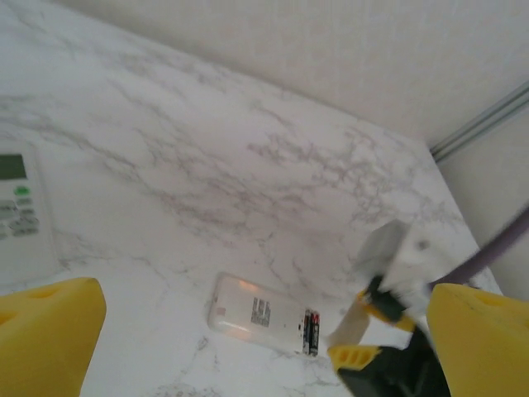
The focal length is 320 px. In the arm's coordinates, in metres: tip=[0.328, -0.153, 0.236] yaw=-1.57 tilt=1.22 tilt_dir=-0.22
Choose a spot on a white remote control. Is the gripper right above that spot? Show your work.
White remote control: pixel (28, 256)
Where the gripper would land: (117, 382)
Offset right in the image: about -0.093 m
Offset up in the image: about 0.079 m
Image right, in the arm's axes = (cos(yaw), sin(yaw)) = (cos(-1.57), sin(-1.57)) = (0.001, -1.000)
Image up, in the arm's axes = (-sin(yaw), cos(yaw)) = (1.000, 0.001)
Move = offset right * image right + offset up * image up = -0.093 * (0.001, -1.000) + 0.079 * (1.000, 0.001) = (0.079, 0.093) m
New position = tip + move = (0.328, -0.153) + (0.079, 0.093) = (0.407, -0.060) m
Distance to move = sqrt(0.079^2 + 0.093^2) = 0.122 m
Lined up (within 0.02 m)? 0.122 >= 0.02, so no
